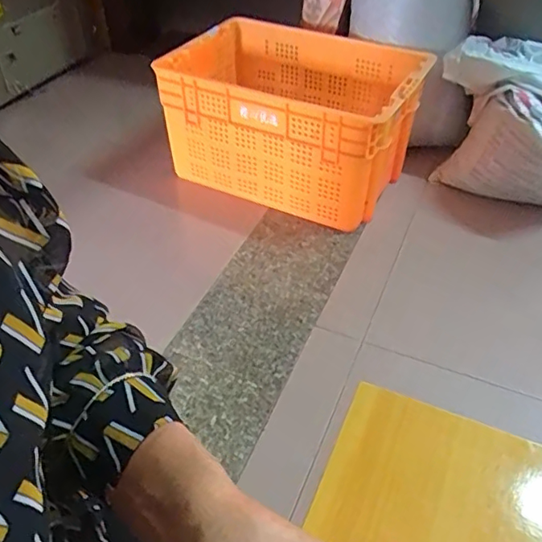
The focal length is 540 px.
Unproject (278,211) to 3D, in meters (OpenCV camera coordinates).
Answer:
(0.020, -0.153, 1.394)

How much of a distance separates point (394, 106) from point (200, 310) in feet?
1.953

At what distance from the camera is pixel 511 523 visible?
1.094ft

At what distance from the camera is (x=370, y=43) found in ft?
4.551

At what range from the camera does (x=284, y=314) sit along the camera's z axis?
1135 mm

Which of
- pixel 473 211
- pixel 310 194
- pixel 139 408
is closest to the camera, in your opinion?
pixel 139 408

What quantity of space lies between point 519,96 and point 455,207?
13.18 inches

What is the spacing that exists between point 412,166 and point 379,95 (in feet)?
0.999

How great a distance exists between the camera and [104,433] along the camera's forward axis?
0.974ft

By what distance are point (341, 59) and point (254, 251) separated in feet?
1.939

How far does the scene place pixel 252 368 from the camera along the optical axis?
1040 mm

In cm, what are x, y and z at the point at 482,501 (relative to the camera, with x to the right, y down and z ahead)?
(13.4, 14.6, 34.2)

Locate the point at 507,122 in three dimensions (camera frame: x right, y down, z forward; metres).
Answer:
(0.546, -0.342, 1.246)

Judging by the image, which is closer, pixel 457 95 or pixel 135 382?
pixel 135 382

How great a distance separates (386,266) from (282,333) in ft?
1.670

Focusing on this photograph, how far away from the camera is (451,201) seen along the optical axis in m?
1.490

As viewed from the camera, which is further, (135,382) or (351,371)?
(351,371)

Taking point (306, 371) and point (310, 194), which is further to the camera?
point (310, 194)

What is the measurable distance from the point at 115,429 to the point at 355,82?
1.341 m

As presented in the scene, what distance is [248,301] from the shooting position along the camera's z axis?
45.94 inches

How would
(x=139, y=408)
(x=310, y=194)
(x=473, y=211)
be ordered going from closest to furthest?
(x=139, y=408), (x=310, y=194), (x=473, y=211)

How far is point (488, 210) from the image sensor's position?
4.750 ft

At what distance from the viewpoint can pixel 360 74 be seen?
1.434 metres
